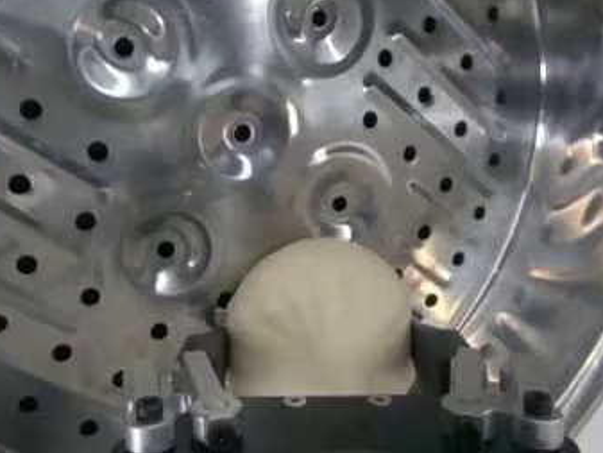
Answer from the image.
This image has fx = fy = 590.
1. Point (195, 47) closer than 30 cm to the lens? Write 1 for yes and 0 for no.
1
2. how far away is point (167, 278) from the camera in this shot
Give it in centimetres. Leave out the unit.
22.3
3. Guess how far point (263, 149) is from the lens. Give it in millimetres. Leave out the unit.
223
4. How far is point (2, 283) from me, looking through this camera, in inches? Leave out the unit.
7.8
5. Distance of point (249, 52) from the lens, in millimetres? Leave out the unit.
212
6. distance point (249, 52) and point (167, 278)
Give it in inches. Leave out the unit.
3.5
